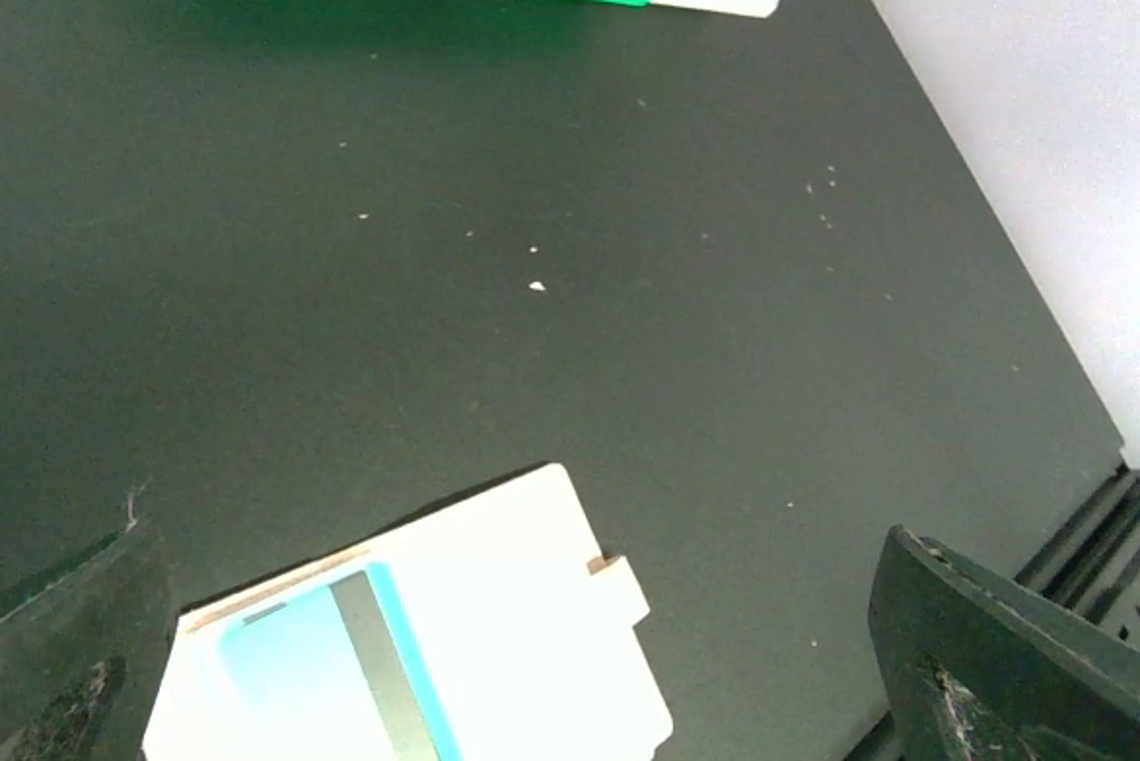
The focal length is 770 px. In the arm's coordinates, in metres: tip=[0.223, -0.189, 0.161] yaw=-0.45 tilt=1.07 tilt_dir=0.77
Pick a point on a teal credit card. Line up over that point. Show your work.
Teal credit card: at (325, 666)
Spot straight below the gripper: (233, 661)
Gap right in the picture ≈ 0.026 m
Gap up in the picture ≈ 0.001 m
Picture right, in the arm's axes = (cos(yaw), sin(yaw)) = (cos(-0.45), sin(-0.45)) = (0.900, -0.435)
Picture up, in the arm's axes = (-sin(yaw), cos(yaw)) = (0.435, 0.900)
Move = gap right · picture right + gap up · picture up = 0.026 · (0.900, -0.435) + 0.001 · (0.435, 0.900) = (0.024, -0.010) m
Target = tip + move = (0.223, -0.189) + (0.024, -0.010) = (0.247, -0.199) m
Distance to move = √(0.024² + (-0.010)²) = 0.026 m
Lined up before moving (within 0.02 m)? 0.026 ≥ 0.02, so no
